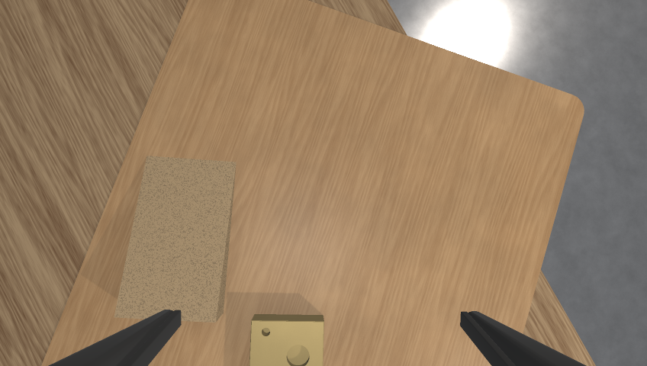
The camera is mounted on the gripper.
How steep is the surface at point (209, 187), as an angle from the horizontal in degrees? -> 11
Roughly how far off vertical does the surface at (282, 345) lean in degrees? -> 90
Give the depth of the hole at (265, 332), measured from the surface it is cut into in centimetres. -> 1
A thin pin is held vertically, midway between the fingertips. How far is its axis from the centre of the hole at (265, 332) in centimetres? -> 8
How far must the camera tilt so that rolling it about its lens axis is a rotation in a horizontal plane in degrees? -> 5
